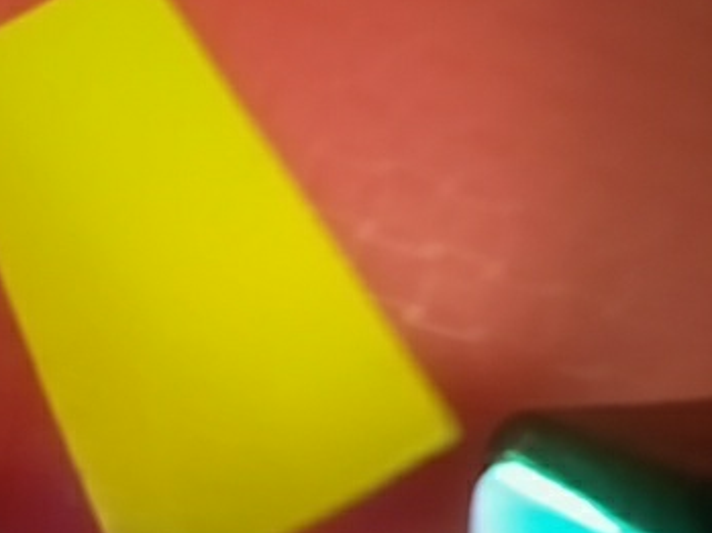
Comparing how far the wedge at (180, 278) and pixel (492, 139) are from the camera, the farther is pixel (492, 139).
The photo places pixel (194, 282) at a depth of 0.086 meters.
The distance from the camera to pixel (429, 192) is 0.104 meters.
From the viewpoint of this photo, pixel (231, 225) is 0.088 meters away.
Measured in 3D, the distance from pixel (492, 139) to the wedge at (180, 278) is 0.052 meters.
